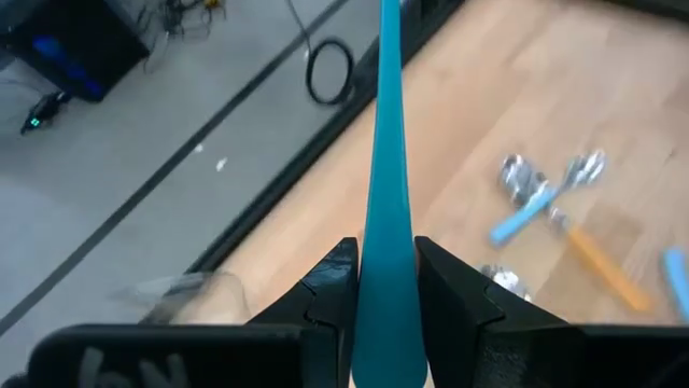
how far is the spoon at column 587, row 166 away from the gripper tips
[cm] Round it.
39 cm

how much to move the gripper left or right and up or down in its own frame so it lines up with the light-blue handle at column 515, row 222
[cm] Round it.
right by 17 cm and down by 10 cm

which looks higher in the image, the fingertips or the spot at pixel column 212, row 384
the fingertips

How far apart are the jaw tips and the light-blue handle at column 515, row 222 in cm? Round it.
32 cm

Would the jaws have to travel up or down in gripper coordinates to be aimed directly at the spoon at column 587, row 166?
down

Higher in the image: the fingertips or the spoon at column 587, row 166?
the spoon at column 587, row 166

